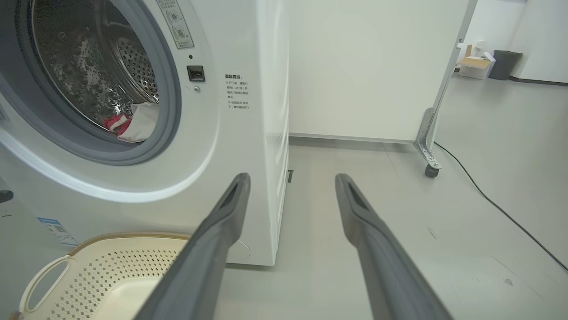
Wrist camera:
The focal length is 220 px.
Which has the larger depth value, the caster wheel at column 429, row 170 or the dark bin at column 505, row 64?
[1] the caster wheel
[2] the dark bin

[2]

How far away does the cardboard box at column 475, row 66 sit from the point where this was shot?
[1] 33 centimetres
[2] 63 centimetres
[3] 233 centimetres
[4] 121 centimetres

[3]

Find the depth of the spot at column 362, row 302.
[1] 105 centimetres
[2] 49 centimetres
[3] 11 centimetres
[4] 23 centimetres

[2]

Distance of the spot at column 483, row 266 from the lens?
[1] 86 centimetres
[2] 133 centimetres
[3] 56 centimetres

[3]

